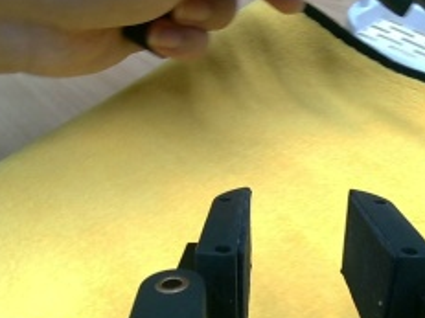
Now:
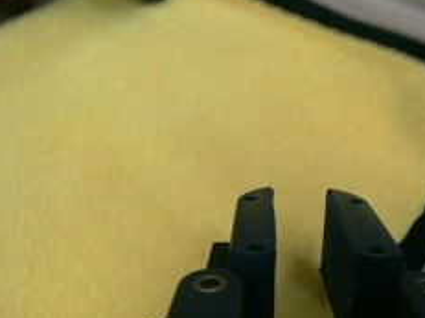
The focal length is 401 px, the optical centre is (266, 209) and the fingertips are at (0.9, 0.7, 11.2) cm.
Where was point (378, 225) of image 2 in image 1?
[407, 226]
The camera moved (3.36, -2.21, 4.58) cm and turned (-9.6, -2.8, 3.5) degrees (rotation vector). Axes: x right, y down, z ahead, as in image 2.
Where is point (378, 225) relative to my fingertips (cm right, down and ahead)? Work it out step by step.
In image 1: (407, 226)
Lens distortion: small
With the camera's turn undone = (407, 226) rotated by (9.6, 2.8, -3.5) degrees = (430, 149)
Disparity in y = 149 - 225 = -76 px
Pixels from centre = 149 - 209 = -60 px
Depth = (focal length * move down - pixels from centre * move ahead) / disparity = (401 * (-2.21) - (-60) * 4.58) / (-76) = (-886.21 - (-274.8)) / (-76) = -611.41 / (-76) = 8.0 cm
Right of the camera = (x - centre x) * depth / focal length = (378 - 266) * 8.0 / 401 = 2.2 cm
Down from the camera = (y - centre y) * depth / focal length = (225 - 209) * 8.0 / 401 = 0.3 cm
From the fingertips = (right, down, depth) - fingertips = (2.2, 0.3, 8.0) - (0.9, 0.7, 11.2) = (1.3, -0.4, -3.2) cm
Would closing now pinch that exact spot? maybe
